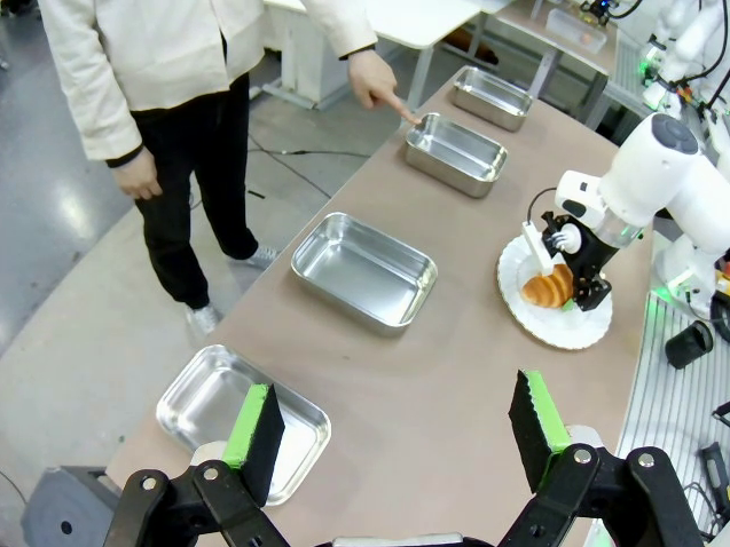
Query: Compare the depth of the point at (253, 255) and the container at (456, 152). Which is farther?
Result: the point at (253, 255)
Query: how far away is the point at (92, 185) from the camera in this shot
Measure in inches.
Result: approx. 67.5 inches
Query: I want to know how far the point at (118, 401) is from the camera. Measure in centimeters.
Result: approx. 128.8 centimeters
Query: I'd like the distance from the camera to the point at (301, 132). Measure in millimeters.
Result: approx. 2115 millimeters
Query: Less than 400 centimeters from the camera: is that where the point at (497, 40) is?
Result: yes
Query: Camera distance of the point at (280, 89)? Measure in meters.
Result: approx. 2.236 meters
